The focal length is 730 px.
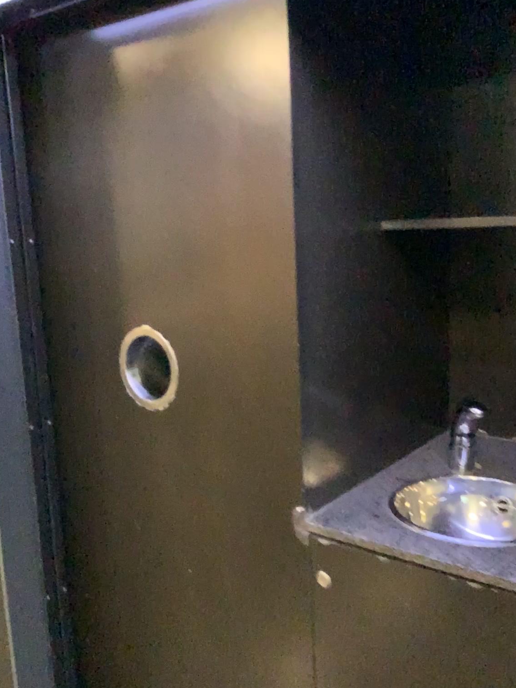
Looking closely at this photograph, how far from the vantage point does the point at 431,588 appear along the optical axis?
1253 millimetres

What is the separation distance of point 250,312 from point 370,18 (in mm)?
629

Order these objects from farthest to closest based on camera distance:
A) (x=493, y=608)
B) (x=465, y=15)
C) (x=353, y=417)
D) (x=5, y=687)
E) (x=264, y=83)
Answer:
(x=5, y=687)
(x=465, y=15)
(x=353, y=417)
(x=264, y=83)
(x=493, y=608)

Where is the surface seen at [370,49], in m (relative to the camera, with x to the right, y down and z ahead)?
(0.22, -0.59, 1.46)

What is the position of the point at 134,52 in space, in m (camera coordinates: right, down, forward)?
(-0.25, -0.58, 1.46)

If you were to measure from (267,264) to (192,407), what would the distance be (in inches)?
14.6

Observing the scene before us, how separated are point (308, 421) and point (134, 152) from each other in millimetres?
666

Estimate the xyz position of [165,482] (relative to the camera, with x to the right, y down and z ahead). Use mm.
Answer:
(-207, 311, 1629)

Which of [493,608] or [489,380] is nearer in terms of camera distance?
[493,608]

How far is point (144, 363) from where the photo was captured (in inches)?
65.6

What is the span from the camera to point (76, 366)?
69.5 inches

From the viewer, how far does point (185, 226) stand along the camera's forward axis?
1463mm

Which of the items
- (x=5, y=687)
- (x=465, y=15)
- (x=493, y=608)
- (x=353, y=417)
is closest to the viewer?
(x=493, y=608)

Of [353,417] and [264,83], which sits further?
[353,417]

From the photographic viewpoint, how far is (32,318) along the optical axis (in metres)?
1.76

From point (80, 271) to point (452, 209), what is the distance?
2.95ft

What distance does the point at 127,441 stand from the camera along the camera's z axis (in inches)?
66.3

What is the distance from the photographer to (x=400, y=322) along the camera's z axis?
1.65 m

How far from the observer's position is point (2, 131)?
160 cm

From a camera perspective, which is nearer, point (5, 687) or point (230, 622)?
point (230, 622)

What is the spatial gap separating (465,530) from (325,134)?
2.72 ft

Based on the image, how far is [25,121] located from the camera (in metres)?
1.70

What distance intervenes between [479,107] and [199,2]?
29.4 inches
